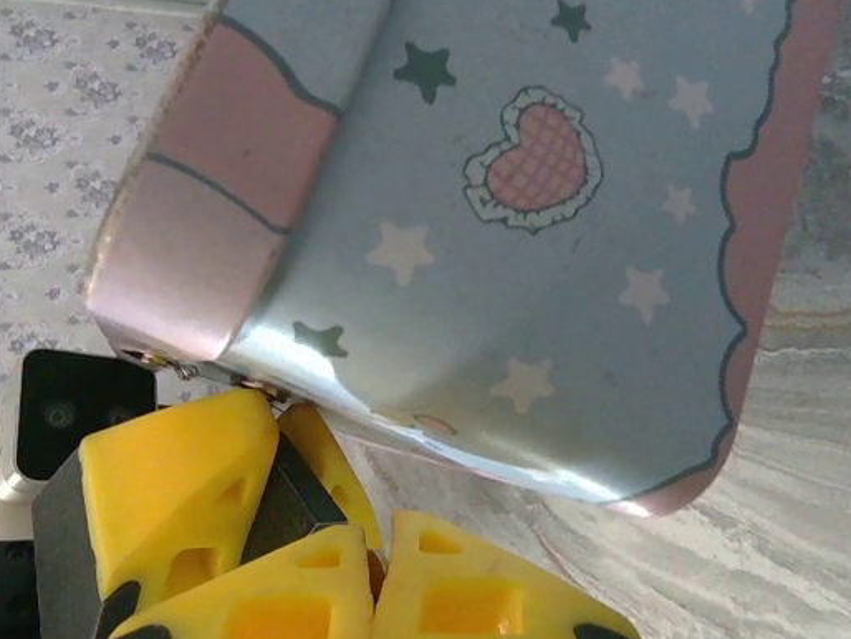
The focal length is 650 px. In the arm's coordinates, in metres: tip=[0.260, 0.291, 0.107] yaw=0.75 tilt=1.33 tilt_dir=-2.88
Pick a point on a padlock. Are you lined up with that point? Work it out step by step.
Padlock: pixel (265, 492)
Spot straight below the gripper: (827, 499)
Offset right in the image ≈ -0.031 m
Offset up in the image ≈ 0.003 m
Image right, in the arm's axes = (cos(yaw), sin(yaw)) = (cos(0.75), sin(0.75)) = (0.732, 0.682)
Image up, in the arm's axes = (-sin(yaw), cos(yaw)) = (-0.682, 0.732)
Move = offset right × image right + offset up × image up = -0.031 × (0.732, 0.682) + 0.003 × (-0.682, 0.732) = (-0.025, -0.019) m
Goal = tip + move = (0.260, 0.291) + (-0.025, -0.019) = (0.235, 0.272) m
Length of the move = √((-0.025)² + (-0.019)²) = 0.031 m
Lined up (within 0.02 m)? 0.031 ≥ 0.02, so no
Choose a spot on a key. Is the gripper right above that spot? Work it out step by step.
Key: pixel (373, 568)
Spot straight below the gripper: (827, 499)
Offset right in the image ≈ 0.018 m (measured in the arm's xy plane; from this camera angle, the point appears left of the landing spot)
Offset up in the image ≈ 0.004 m
Image right, in the arm's axes = (cos(yaw), sin(yaw)) = (cos(0.75), sin(0.75)) = (0.732, 0.682)
Image up, in the arm's axes = (-sin(yaw), cos(yaw)) = (-0.682, 0.732)
Move = offset right × image right + offset up × image up = 0.018 × (0.732, 0.682) + 0.004 × (-0.682, 0.732) = (0.010, 0.015) m
Goal = tip + move = (0.260, 0.291) + (0.010, 0.015) = (0.270, 0.306) m
Length of the move = √(0.010² + 0.015²) = 0.018 m
Lined up (within 0.02 m)? 0.018 < 0.02, so yes
